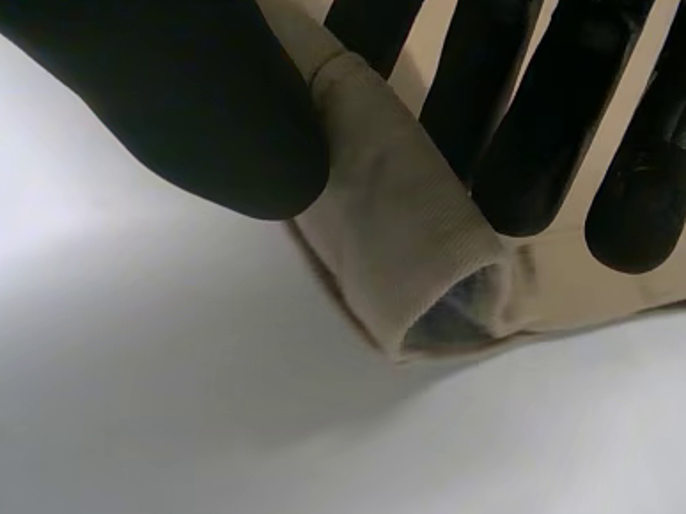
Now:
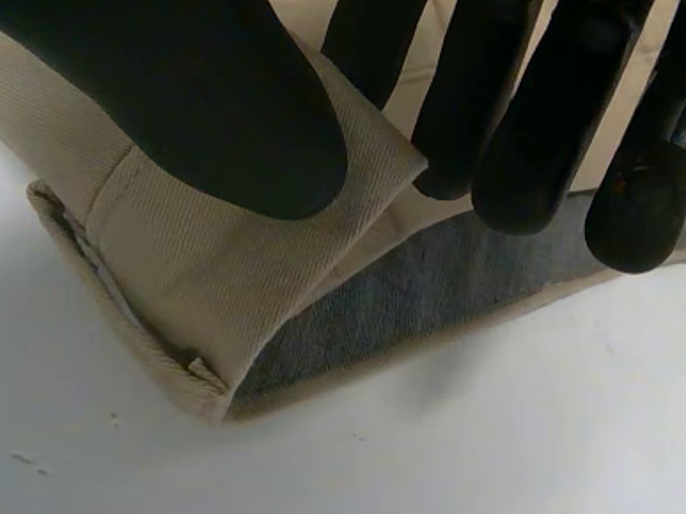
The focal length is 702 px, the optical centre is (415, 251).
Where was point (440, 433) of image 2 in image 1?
[394, 452]
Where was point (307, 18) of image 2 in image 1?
hidden
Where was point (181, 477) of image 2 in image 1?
[209, 477]
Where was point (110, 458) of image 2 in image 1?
[163, 463]
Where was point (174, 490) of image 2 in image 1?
[204, 485]
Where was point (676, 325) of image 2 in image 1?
[600, 371]
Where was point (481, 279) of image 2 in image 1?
[437, 336]
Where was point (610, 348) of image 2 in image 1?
[539, 390]
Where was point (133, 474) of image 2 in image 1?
[178, 474]
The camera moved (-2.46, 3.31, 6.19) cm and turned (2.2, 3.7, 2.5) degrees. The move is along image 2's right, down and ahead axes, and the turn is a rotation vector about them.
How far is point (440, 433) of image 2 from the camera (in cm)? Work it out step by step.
Same point in image 1: (394, 452)
Lens distortion: small
With the camera's turn undone = (394, 452) rotated by (-2.2, -3.7, -2.5) degrees = (358, 484)
Shift in x = 358 - 440 = -82 px
Pixels from centre = 358 - 415 = -57 px
Depth = (focal length × move right - pixels from centre × move ahead) / shift = (702 × (-2.46) - (-57) × 6.19) / (-82) = (-1726.92 - (-352.83)) / (-82) = -1374.09 / (-82) = 16.8 cm
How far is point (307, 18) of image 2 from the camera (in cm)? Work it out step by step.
Same point in image 1: hidden, so can't triangulate
Estimated depth ≈ 21.0 cm
